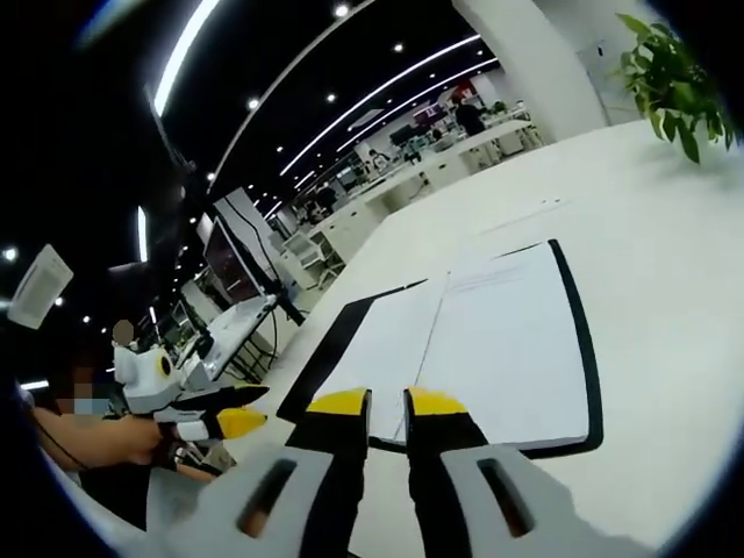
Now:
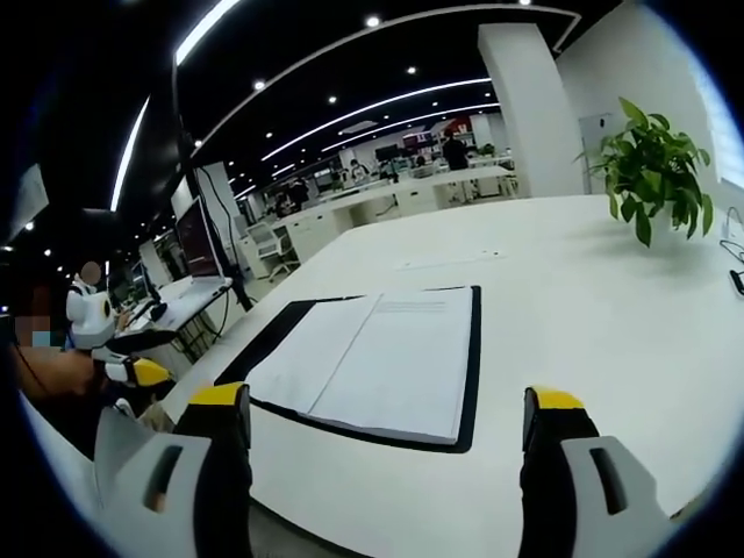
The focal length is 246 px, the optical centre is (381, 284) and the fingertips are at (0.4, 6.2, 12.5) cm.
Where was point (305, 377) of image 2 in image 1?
[383, 388]
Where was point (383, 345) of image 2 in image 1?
[469, 332]
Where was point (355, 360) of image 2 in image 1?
[440, 357]
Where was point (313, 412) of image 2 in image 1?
[400, 434]
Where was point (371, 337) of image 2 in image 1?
[451, 323]
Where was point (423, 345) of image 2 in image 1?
[519, 321]
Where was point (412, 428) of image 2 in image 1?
[534, 432]
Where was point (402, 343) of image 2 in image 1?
[493, 324]
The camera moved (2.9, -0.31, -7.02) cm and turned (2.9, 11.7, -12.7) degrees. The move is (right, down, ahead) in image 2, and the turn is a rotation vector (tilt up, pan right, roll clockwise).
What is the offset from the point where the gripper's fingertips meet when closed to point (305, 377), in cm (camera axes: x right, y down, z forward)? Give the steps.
Same point in image 1: (383, 388)
Lens distortion: too large to triangulate
Depth ≈ 34.9 cm
Right of the camera ≈ -11.8 cm
Down from the camera ≈ 14.3 cm
From the fingertips = (right, down, depth) - fingertips = (-11.8, 14.3, 34.9) - (0.4, 6.2, 12.5) = (-12.2, 8.1, 22.4) cm
Between the fingers? no
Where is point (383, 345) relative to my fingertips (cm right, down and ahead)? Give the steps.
Same point in image 1: (469, 332)
Lens distortion: too large to triangulate
Depth ≈ 36.5 cm
Right of the camera ≈ 0.2 cm
Down from the camera ≈ 9.3 cm
From the fingertips = (right, down, depth) - fingertips = (0.2, 9.3, 36.5) - (0.4, 6.2, 12.5) = (-0.2, 3.1, 24.0) cm
Between the fingers? no
